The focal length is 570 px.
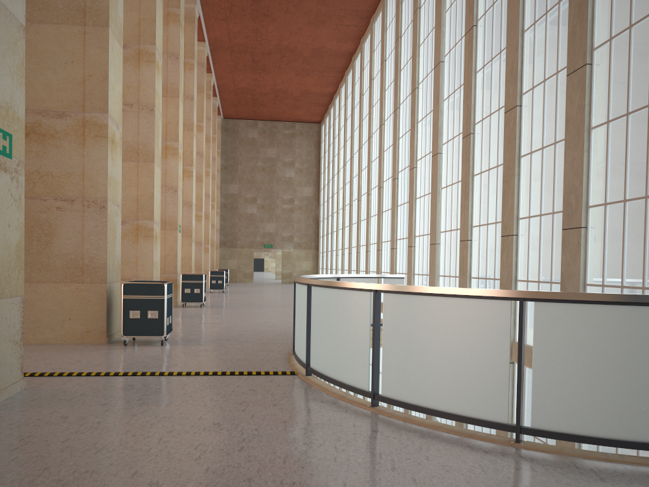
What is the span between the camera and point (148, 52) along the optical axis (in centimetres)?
2082

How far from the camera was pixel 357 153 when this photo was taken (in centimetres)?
4070

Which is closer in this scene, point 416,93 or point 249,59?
point 416,93

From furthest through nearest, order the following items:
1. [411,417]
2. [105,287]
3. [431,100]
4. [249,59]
[249,59], [431,100], [105,287], [411,417]

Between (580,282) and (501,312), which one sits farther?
(580,282)

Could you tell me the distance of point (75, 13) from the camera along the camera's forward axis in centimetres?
1418

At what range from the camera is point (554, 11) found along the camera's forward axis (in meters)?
14.4

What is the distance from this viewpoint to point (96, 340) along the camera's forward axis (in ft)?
45.5

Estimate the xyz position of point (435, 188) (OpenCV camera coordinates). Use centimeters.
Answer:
(435, -214, 2260)

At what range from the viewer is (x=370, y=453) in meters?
6.03

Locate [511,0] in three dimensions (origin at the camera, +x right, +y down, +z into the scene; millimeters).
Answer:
(5219, -6745, 16470)

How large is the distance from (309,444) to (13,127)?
20.9 feet

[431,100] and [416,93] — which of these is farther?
[416,93]

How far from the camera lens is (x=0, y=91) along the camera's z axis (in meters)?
8.18

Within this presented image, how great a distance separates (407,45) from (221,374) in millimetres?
22341

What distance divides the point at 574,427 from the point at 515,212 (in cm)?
1026

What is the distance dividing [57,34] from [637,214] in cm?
1349

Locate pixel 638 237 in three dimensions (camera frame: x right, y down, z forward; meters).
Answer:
(5.91, -0.12, 10.82)

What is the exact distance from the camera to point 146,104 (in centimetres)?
2073

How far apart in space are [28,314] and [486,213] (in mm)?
13147

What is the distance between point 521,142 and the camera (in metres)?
15.7

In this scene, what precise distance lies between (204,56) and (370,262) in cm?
1900

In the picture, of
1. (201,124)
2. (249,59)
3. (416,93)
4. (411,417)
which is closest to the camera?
(411,417)
